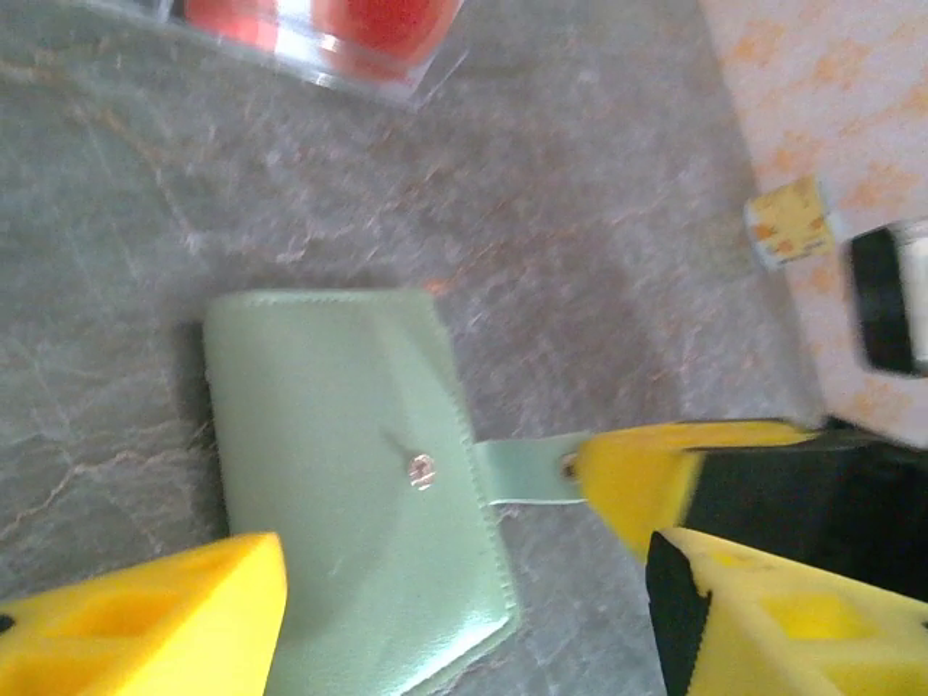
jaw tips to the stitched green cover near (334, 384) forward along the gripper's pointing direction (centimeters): 5.7
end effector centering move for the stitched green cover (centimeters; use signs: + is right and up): [-3.3, +0.1]
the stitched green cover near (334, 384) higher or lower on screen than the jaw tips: higher
